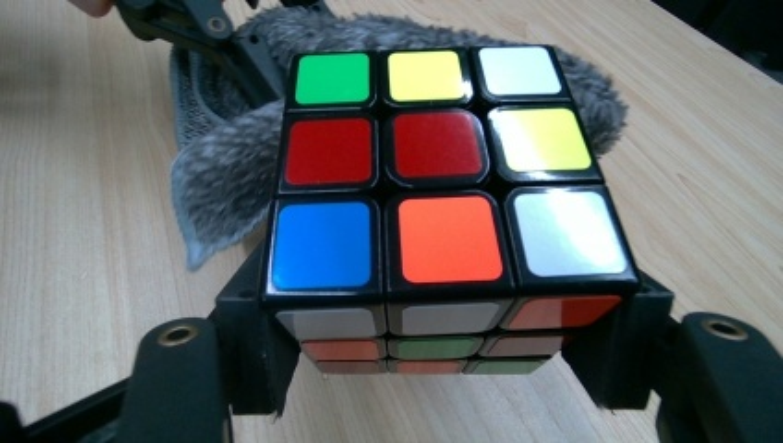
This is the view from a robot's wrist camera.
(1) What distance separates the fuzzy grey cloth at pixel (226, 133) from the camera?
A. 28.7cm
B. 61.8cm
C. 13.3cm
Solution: C.
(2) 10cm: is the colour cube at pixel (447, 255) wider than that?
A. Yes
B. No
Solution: B.
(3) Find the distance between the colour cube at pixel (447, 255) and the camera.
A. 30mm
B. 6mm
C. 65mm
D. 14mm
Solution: C.
